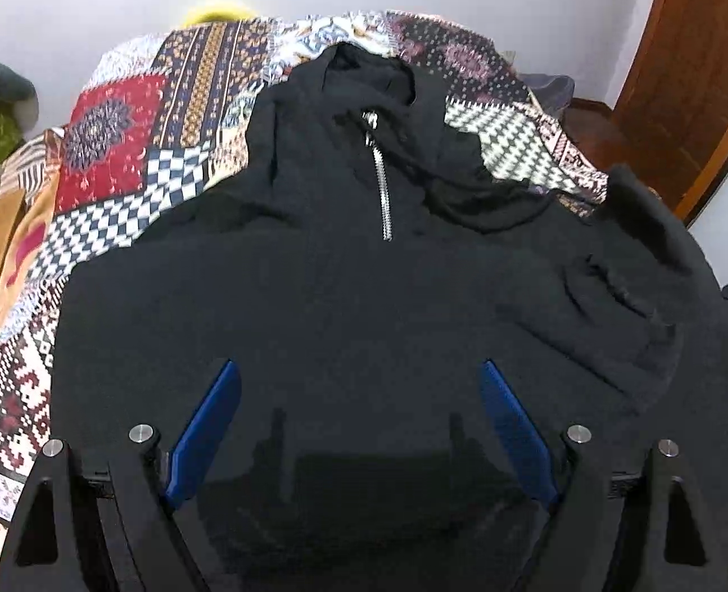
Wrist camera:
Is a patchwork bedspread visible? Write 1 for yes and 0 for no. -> 1
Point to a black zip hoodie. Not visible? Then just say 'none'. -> (359, 290)
